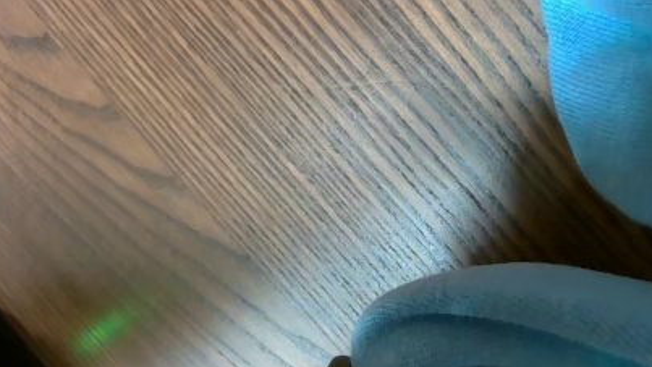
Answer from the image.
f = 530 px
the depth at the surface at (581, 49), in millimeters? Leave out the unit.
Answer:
87
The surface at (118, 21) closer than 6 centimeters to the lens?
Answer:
No
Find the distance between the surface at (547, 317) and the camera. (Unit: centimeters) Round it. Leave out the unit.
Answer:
9
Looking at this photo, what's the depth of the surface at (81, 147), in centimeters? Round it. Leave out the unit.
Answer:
19
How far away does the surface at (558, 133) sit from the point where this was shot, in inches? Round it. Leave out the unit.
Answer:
4
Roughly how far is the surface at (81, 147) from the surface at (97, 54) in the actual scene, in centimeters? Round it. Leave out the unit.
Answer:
4
